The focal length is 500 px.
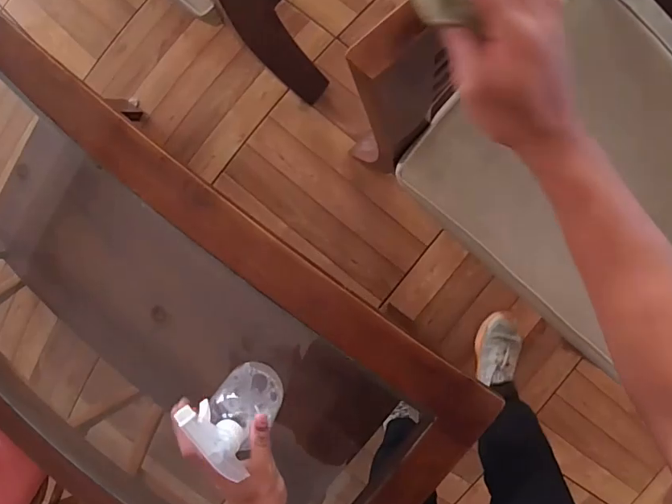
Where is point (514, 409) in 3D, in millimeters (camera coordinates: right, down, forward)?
(367, 334, 963)

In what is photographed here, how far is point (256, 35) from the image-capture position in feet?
2.546

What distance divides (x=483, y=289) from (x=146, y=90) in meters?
0.961

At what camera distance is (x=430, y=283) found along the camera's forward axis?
1155 millimetres

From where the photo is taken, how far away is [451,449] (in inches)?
23.83

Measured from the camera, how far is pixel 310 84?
1077 millimetres

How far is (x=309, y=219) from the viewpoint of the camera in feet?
3.736

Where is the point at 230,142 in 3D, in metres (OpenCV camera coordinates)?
(-0.256, -0.257, 1.149)

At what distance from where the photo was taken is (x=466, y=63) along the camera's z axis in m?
0.281

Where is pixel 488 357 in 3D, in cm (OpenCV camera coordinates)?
(33.9, 23.9, 106.7)

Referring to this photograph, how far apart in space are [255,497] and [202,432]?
0.306 feet

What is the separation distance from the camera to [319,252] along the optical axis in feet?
3.766

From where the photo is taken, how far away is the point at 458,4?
0.263 metres

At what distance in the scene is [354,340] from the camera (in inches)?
23.55
